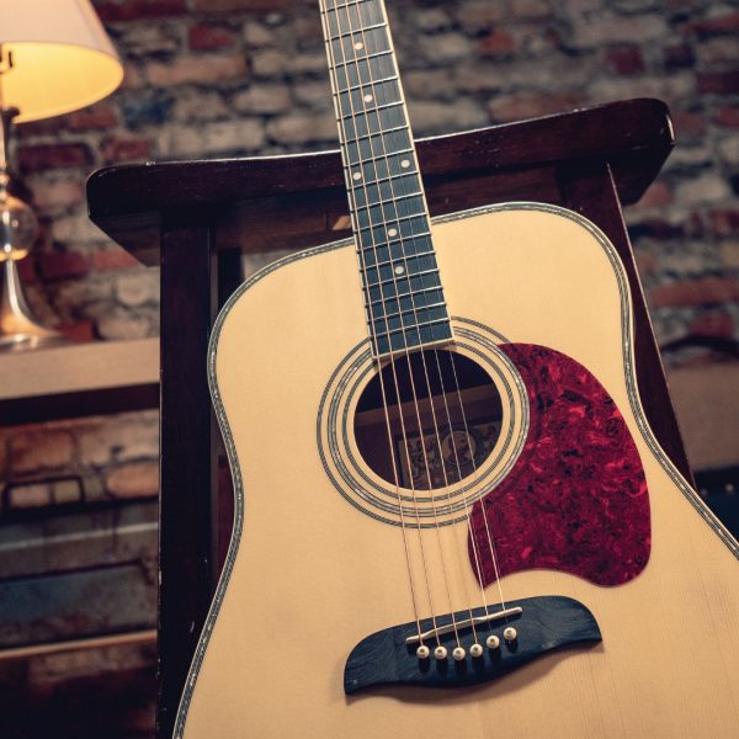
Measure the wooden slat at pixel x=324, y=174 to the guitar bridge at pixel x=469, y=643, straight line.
About 377 mm
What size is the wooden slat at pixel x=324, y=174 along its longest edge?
About 444 mm
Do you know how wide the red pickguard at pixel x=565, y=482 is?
About 109 mm
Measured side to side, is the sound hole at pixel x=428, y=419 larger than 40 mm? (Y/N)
Y
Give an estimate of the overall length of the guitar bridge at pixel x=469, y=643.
About 152 mm
